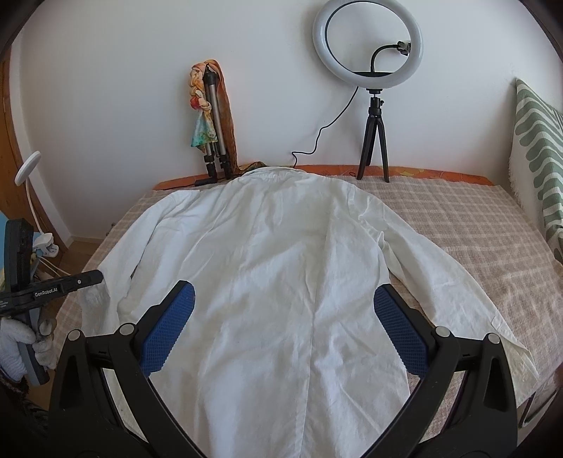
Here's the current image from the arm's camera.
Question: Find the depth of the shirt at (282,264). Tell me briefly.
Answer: Its depth is about 31.1 centimetres.

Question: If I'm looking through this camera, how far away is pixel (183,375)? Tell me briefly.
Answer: Looks like 18.8 centimetres.

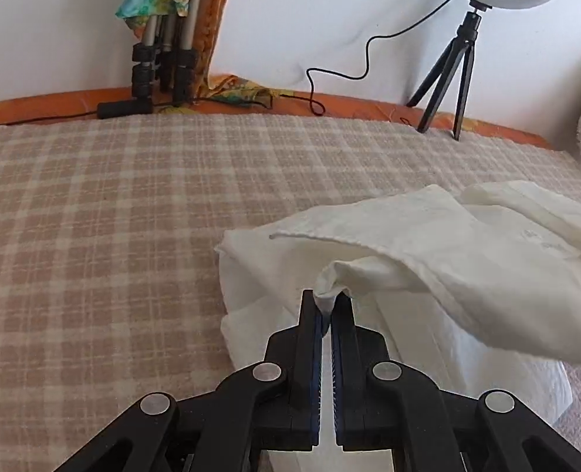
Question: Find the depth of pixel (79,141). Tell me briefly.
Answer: Its depth is about 31.8 centimetres.

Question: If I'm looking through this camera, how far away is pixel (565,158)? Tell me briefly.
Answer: Looks like 66.1 centimetres.

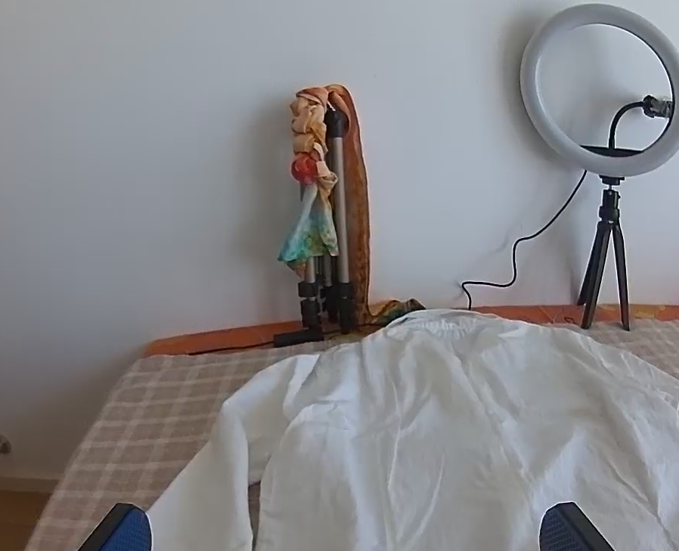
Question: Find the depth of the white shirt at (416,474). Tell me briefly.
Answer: Its depth is about 35.3 centimetres.

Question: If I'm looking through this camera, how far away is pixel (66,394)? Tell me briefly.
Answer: Looks like 73.2 centimetres.

